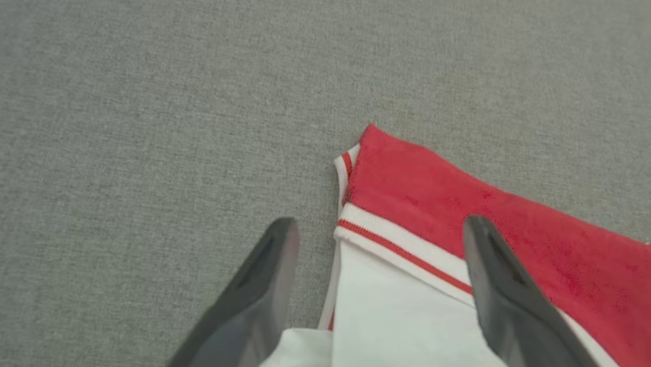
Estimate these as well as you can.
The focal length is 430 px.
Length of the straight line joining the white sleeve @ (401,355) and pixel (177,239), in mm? Approx. 102mm
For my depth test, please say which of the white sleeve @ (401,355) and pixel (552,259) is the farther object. Pixel (552,259)
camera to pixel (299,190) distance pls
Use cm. Approx. 19.5cm
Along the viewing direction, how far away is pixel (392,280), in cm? Approx. 17.2cm
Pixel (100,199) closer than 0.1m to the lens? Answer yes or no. No
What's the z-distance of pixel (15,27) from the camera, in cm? Approx. 21.3cm
